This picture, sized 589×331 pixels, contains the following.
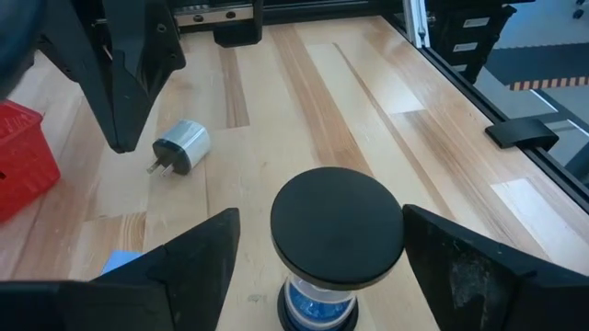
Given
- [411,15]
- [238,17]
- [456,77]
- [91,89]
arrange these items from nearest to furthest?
[91,89], [238,17], [456,77], [411,15]

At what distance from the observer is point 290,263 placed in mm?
91

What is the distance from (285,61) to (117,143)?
0.835 ft

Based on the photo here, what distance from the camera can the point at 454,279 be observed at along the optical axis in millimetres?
76

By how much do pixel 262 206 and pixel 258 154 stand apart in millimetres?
55

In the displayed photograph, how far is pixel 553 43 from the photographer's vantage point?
2.150 metres

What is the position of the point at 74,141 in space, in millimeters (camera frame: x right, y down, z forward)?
(-201, -25, 267)

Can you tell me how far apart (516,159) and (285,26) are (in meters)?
0.333

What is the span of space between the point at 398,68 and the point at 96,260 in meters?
0.349

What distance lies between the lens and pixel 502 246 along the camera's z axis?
0.072m

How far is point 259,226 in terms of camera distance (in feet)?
0.691

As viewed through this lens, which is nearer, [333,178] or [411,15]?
[333,178]

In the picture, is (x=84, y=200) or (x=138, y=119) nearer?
(x=138, y=119)

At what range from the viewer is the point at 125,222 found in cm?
21.2

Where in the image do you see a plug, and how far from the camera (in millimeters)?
[180, 146], 223 millimeters

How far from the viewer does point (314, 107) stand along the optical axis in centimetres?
30.3

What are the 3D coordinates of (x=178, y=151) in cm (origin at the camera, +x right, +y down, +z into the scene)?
(-8.9, -1.3, 22.4)

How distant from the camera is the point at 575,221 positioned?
0.215 meters
